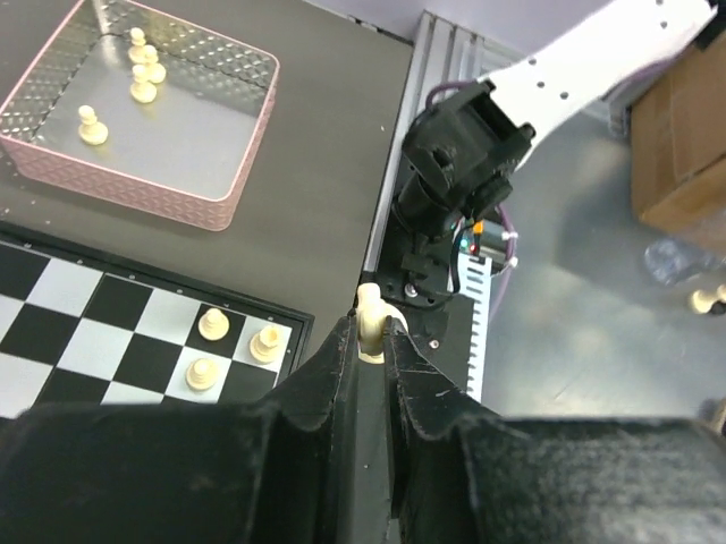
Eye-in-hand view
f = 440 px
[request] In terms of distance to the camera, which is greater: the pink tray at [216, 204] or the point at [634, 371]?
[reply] The point at [634, 371].
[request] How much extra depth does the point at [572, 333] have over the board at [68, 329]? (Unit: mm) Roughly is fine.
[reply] Around 149 millimetres.
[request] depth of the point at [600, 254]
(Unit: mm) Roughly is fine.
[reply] Around 505 millimetres.
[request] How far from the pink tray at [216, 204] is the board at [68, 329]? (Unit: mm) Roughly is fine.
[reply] Around 133 millimetres.
